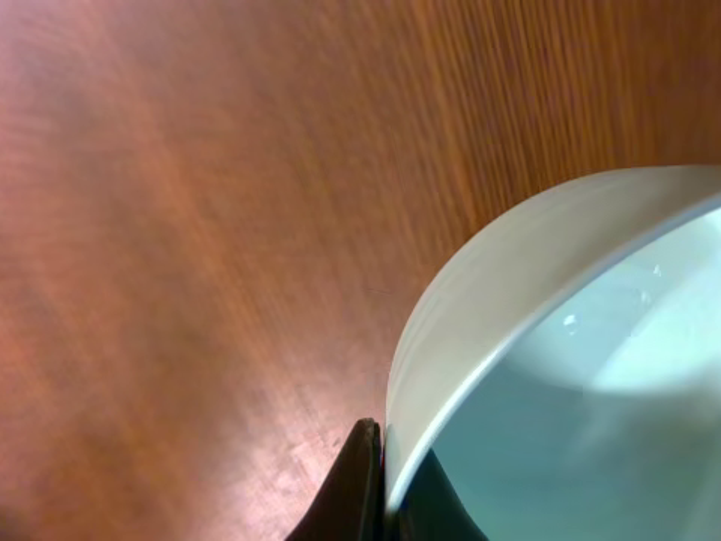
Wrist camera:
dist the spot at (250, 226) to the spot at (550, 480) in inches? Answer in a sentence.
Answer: The distance of the spot at (250, 226) from the spot at (550, 480) is about 4.2 inches.
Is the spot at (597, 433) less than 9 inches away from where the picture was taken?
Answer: Yes
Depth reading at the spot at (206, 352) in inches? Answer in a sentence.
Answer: The depth of the spot at (206, 352) is 6.3 inches.
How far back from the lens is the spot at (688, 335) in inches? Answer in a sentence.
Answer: The distance between the lens and the spot at (688, 335) is 4.4 inches.
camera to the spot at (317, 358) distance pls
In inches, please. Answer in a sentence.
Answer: From where the picture was taken, the spot at (317, 358) is about 6.2 inches away.
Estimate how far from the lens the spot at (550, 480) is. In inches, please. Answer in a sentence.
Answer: From the lens, the spot at (550, 480) is about 4.7 inches away.
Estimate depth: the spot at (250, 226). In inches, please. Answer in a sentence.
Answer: The spot at (250, 226) appears at a camera distance of 5.7 inches.
